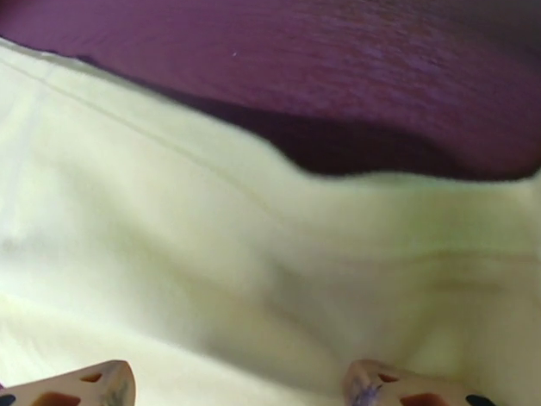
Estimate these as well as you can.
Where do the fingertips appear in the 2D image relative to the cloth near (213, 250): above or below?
The fingertips appear below the cloth near (213, 250) in the 2D image.
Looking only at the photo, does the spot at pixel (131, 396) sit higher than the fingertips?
No.
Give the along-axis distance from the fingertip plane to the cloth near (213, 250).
The cloth near (213, 250) is 4.1 centimetres ahead.
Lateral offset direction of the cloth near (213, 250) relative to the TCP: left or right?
Looks like left.
